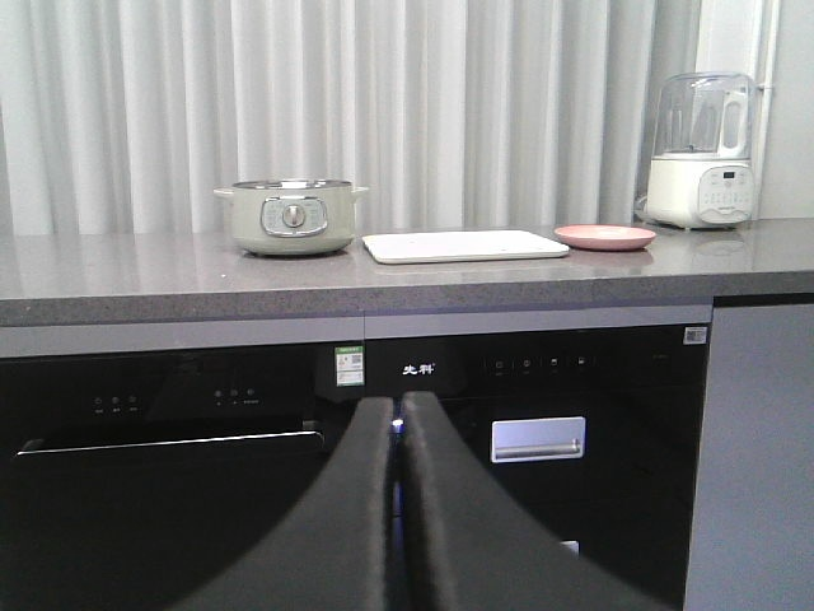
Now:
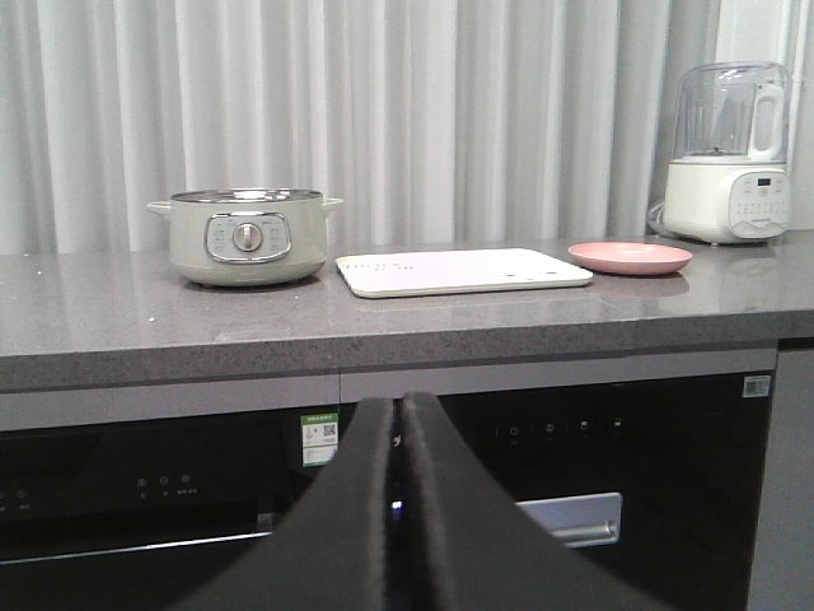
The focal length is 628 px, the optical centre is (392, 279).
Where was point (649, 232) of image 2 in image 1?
[635, 219]
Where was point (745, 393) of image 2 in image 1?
[686, 341]
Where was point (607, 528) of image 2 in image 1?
[574, 446]
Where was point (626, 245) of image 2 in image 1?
[604, 227]
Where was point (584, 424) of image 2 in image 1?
[554, 361]
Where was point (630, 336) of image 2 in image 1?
[589, 292]
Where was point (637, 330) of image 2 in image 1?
[595, 287]
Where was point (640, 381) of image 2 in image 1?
[599, 328]
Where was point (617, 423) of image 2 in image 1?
[581, 361]
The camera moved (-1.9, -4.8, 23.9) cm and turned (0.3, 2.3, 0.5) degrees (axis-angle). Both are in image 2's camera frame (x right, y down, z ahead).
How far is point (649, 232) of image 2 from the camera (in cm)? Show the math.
In image 1: (635, 219)
Lens distortion: small
With the camera's turn undone = (635, 219) rotated by (-0.3, -2.3, -0.5) degrees = (606, 221)
Shift in x = 606 - 649 = -43 px
Pixels from centre = 606 - 392 = 214 px
Depth = (focal length × move right - pixels from centre × move ahead) / shift = (628 × (-1.9) - 214 × 23.9) / (-43) = (-1193.2 - 5114.6) / (-43) = -6307.8 / (-43) = 146.7 cm
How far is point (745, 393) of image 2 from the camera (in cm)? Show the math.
In image 1: (686, 341)
Lens distortion: small
With the camera's turn undone = (686, 341) rotated by (-0.3, -2.3, -0.5) degrees = (656, 341)
Shift in x = 656 - 745 = -89 px
Pixels from centre = 656 - 392 = 264 px
Depth = (focal length × move right - pixels from centre × move ahead) / shift = (628 × (-1.9) - 264 × 23.9) / (-89) = (-1193.2 - 6309.6) / (-89) = -7502.8 / (-89) = 84.3 cm
